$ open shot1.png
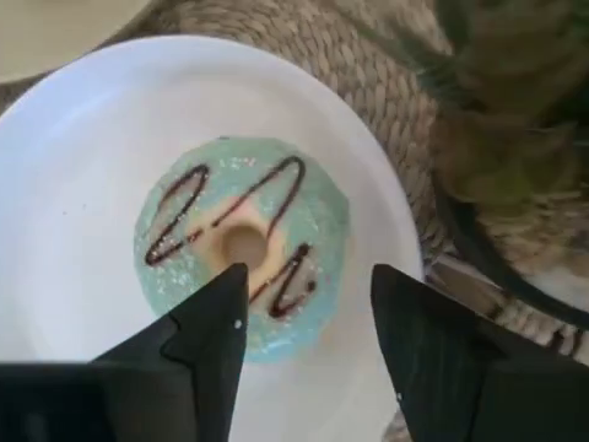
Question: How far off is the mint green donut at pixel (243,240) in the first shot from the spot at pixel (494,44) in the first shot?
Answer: 9.8 centimetres

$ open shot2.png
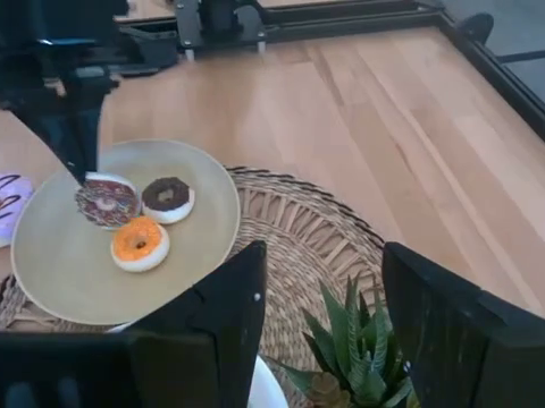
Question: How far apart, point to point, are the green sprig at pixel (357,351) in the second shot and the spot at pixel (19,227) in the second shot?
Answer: 31.4 centimetres

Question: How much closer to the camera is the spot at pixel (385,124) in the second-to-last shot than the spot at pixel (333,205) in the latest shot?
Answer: 21.2 centimetres

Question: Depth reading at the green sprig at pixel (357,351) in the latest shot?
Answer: 21.2 centimetres

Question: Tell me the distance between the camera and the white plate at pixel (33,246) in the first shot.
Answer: 17.8 centimetres

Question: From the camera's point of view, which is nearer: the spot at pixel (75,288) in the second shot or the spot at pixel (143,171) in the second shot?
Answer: the spot at pixel (75,288) in the second shot

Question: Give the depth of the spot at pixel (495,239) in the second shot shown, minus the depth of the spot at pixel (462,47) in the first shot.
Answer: 28.9 centimetres

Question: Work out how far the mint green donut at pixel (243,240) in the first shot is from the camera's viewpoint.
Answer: 14.6 centimetres

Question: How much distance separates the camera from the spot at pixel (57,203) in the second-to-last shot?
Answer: 18.0 centimetres

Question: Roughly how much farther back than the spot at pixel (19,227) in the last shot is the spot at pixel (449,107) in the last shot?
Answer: 15.0 centimetres

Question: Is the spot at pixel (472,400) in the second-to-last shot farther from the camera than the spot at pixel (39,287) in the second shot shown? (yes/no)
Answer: no

